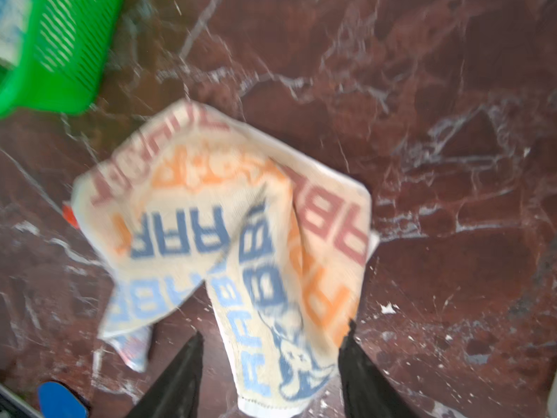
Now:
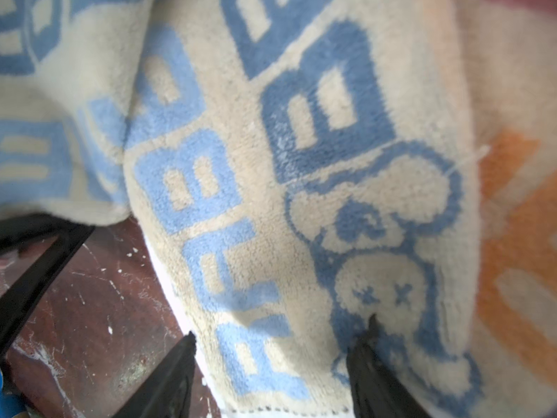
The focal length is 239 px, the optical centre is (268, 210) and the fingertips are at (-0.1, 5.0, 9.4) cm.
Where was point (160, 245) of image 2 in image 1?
[219, 310]
